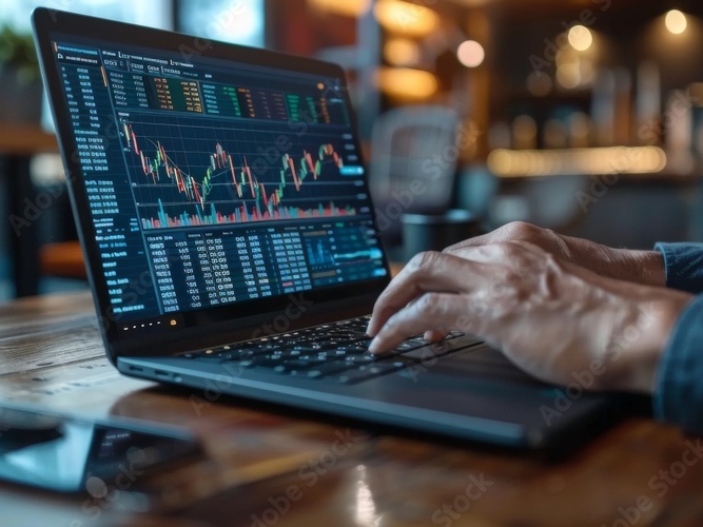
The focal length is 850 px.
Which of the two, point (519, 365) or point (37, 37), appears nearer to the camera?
point (519, 365)

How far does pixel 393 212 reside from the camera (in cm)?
290

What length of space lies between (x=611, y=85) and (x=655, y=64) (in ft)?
0.98

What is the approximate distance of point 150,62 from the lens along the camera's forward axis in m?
0.70

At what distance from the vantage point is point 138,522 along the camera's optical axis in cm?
31

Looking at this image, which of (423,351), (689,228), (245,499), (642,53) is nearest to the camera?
(245,499)

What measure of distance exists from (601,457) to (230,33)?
15.3 ft

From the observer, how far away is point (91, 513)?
0.32 metres

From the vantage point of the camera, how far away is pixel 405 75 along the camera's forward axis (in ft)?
19.4

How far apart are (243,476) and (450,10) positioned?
20.1ft

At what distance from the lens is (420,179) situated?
4.15 m

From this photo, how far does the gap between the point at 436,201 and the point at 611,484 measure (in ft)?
10.8

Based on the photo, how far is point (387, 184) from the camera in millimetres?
4200

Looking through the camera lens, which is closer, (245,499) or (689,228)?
(245,499)

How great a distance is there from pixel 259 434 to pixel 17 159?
2187 mm

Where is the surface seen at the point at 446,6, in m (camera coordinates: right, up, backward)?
(0.68, 1.83, -6.09)

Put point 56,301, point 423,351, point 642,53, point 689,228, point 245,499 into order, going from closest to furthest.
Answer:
point 245,499 → point 423,351 → point 56,301 → point 689,228 → point 642,53

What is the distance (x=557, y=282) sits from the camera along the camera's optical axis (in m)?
0.49

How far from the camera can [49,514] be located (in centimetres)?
32

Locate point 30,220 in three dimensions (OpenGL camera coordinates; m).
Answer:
(-0.88, 0.12, -2.31)

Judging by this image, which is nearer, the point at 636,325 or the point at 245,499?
the point at 245,499

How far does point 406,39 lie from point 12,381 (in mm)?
5608

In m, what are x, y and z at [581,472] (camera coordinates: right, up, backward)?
(0.10, -0.09, -0.38)
